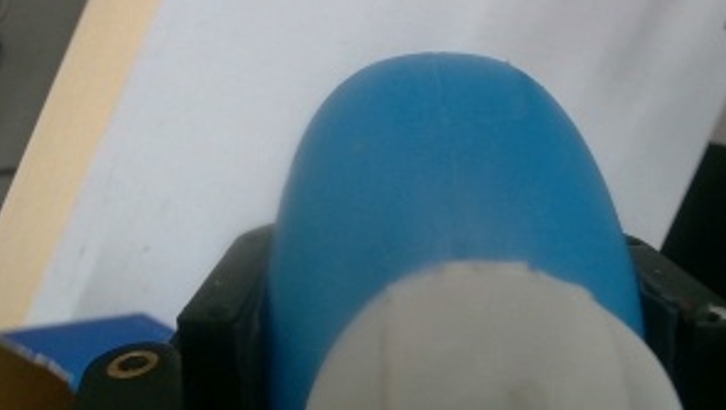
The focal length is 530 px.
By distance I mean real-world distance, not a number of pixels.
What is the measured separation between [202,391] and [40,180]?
0.56 metres

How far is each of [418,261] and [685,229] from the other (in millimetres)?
546

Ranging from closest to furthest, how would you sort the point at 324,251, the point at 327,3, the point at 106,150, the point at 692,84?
1. the point at 324,251
2. the point at 692,84
3. the point at 327,3
4. the point at 106,150

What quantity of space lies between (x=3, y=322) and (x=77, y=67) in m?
0.27

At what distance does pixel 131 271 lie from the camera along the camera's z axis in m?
0.51

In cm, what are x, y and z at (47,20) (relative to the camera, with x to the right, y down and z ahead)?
(-79.4, -46.3, 137.9)

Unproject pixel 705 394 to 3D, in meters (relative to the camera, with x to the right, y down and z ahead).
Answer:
(0.047, 0.026, 0.070)

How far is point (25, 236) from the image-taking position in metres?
0.55

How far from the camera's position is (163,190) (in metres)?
0.51

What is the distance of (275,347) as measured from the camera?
3.10 inches

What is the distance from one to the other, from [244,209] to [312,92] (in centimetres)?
12.3

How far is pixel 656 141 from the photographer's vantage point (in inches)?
16.55

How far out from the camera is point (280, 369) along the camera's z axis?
0.08 meters

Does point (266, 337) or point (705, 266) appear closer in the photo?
point (266, 337)

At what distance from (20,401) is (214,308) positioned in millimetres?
423

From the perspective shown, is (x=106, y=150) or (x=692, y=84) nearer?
(x=692, y=84)

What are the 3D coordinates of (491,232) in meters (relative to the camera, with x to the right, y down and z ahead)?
(0.017, 0.004, 0.069)

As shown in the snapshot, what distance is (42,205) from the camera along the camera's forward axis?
54.3cm

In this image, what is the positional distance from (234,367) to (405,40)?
43.5cm

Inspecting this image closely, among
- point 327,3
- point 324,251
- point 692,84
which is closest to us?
point 324,251

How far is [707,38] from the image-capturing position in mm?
419

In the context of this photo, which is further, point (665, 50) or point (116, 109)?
point (116, 109)

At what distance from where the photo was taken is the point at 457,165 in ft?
0.25
